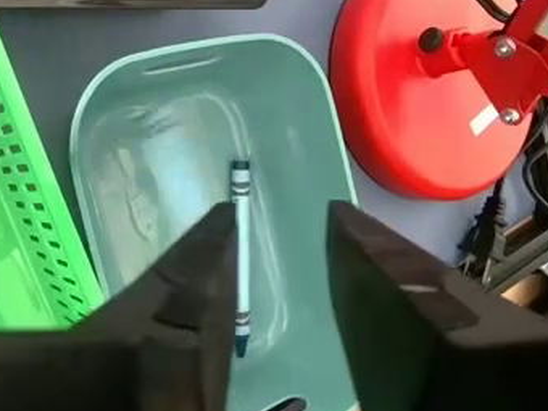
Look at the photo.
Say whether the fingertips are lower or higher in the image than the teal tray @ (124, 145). lower
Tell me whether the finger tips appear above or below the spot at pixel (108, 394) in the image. above
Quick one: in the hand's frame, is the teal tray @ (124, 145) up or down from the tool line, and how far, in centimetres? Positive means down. 2.7
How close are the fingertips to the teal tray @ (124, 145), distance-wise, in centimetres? 13.4
